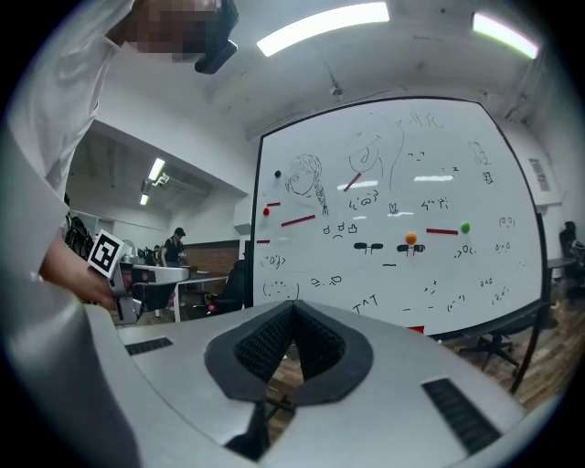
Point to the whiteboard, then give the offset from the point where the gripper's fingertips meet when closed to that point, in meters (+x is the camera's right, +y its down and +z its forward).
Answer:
[392,219], offset (0.305, -0.092, 0.253)

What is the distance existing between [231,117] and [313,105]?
1418 millimetres

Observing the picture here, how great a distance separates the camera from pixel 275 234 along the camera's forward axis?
0.512m

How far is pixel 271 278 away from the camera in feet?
1.611

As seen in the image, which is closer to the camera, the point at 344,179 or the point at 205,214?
the point at 344,179

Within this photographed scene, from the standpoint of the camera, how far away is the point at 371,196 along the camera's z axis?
39.2 centimetres

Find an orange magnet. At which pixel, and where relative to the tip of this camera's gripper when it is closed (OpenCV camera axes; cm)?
[409, 239], offset (34.8, -3.5, 22.5)

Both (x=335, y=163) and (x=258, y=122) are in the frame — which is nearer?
(x=335, y=163)

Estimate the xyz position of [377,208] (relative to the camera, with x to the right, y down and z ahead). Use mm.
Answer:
(260, -74, 381)

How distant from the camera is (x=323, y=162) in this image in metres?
0.474

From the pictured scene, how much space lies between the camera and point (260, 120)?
6.563ft

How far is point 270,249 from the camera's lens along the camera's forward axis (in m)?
0.512

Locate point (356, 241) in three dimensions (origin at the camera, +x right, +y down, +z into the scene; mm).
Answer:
(191, 27, 396)

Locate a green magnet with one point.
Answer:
(466, 227)

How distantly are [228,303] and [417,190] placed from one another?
5.666 ft

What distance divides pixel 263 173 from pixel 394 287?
2.138ft

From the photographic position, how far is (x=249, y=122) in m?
2.031

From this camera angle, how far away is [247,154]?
2.371m

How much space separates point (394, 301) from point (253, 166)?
288.3cm

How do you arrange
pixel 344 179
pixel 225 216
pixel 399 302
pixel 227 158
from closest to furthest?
pixel 399 302, pixel 344 179, pixel 227 158, pixel 225 216
